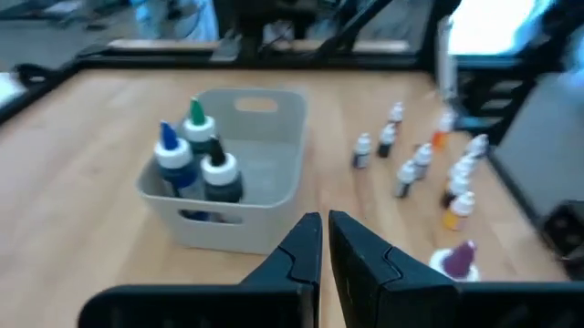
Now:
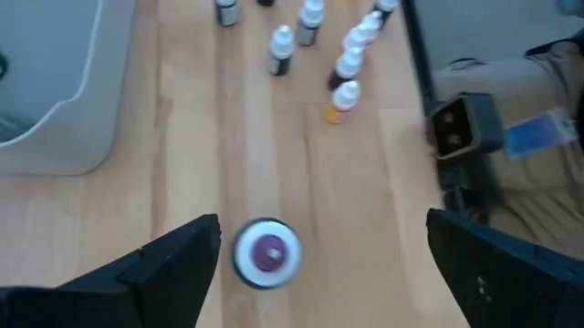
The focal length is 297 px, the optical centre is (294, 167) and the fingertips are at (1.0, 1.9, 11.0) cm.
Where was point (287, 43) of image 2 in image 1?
[411, 171]
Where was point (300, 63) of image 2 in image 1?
[416, 190]
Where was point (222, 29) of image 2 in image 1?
[356, 171]
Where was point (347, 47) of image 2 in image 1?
[454, 175]
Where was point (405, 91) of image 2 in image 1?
[508, 212]
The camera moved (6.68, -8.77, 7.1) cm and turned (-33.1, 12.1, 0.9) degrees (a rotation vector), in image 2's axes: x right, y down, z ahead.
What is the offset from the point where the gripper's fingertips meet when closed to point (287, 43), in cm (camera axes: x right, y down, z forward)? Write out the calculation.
Same point in image 1: (411, 171)
Lens distortion: small
Without the rotation = (411, 171) rotated by (33.1, -12.1, -0.9) degrees = (354, -17)
Shift in x = 354 − 287 = 67 px
Pixels from centre = 354 − 294 = 60 px
Depth = (focal length × move right − pixels from centre × move ahead) ÷ shift = (297 × 6.68 − 60 × 7.1) ÷ 67 = (1983.96 − 426) ÷ 67 = 1557.96 ÷ 67 = 23.3 cm
Right of the camera = (x − centre x) × depth ÷ focal length = (287 − 294) × 23.3 ÷ 297 = -0.5 cm
Down from the camera = (y − centre y) × depth ÷ focal length = (43 − 167) × 23.3 ÷ 297 = -9.7 cm
From the fingertips = (right, down, depth) − fingertips = (-0.5, -9.7, 23.3) − (1.0, 1.9, 11.0) = (-1.5, -11.6, 12.3) cm
Would closing now pinch that exact spot? no
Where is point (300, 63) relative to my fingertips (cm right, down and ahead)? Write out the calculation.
Same point in image 1: (416, 190)
Lens distortion: small
Without the rotation = (416, 190) rotated by (33.1, -12.1, -0.9) degrees = (356, 7)
Shift in x = 356 − 300 = 56 px
Pixels from centre = 356 − 294 = 62 px
Depth = (focal length × move right − pixels from centre × move ahead) ÷ shift = (297 × 6.68 − 62 × 7.1) ÷ 56 = (1983.96 − 440.2) ÷ 56 = 1543.76 ÷ 56 = 27.6 cm
Right of the camera = (x − centre x) × depth ÷ focal length = (300 − 294) × 27.6 ÷ 297 = 0.6 cm
Down from the camera = (y − centre y) × depth ÷ focal length = (63 − 167) × 27.6 ÷ 297 = -9.7 cm
From the fingertips = (right, down, depth) − fingertips = (0.6, -9.7, 27.6) − (1.0, 1.9, 11.0) = (-0.4, -11.6, 16.6) cm
Would closing now pinch that exact spot? no
